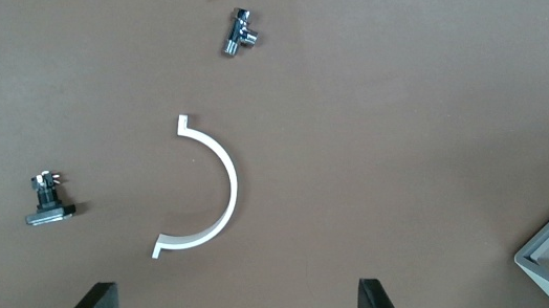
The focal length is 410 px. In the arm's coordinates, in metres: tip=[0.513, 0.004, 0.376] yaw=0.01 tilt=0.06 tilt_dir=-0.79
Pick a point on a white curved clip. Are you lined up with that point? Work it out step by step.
White curved clip: pixel (166, 241)
Spot straight below the gripper: (247, 146)
Error right in the picture ≈ -0.112 m
Error up in the picture ≈ -0.124 m
Picture right, in the arm's axes = (cos(yaw), sin(yaw)) = (cos(0.01), sin(0.01)) = (1.000, 0.010)
Picture up, in the arm's axes = (-sin(yaw), cos(yaw)) = (-0.010, 1.000)
Move = error right × picture right + error up × picture up = -0.112 × (1.000, 0.010) + (-0.124) × (-0.010, 1.000) = (-0.111, -0.125) m
Target = tip + move = (0.513, 0.004) + (-0.111, -0.125) = (0.402, -0.121) m
Length of the move = √((-0.111)² + (-0.125)²) = 0.167 m
Lined up (within 0.02 m)? 0.167 ≥ 0.02, so no
